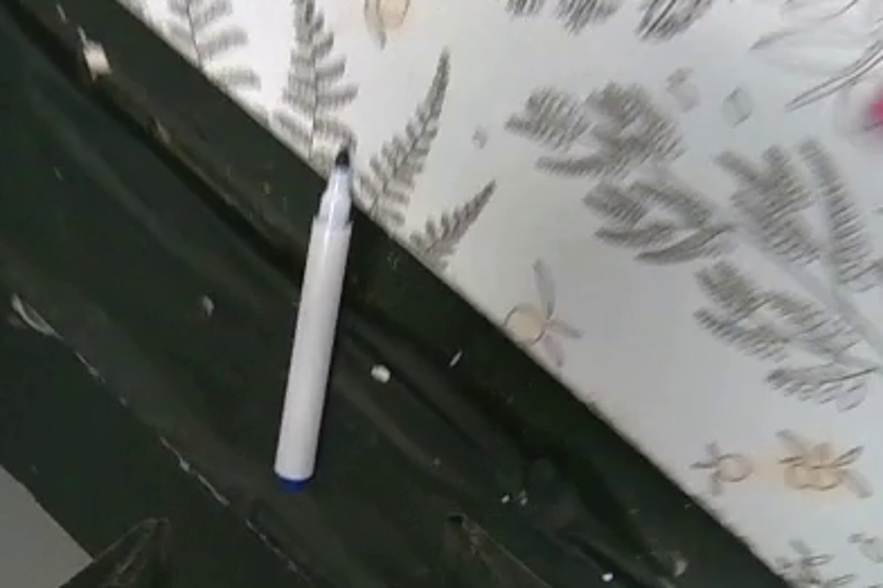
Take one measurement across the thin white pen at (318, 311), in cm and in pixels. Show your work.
True span ≈ 8.8 cm
Edge pixels: (291, 490), (343, 149)
Apparent span = √((343 - 291)² + (490 - 149)²) = 345 px
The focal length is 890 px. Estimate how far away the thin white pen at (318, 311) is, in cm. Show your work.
Distance = focal length × true span / apparent span = 890 × 8.8 / 345 = 22.7 cm
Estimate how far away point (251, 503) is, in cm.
24.4
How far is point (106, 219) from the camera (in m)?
0.239
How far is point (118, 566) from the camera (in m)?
0.120
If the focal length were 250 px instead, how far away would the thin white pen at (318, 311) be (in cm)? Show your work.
Distance = focal length × true span / apparent span = 250 × 8.8 / 345 = 6.4 cm
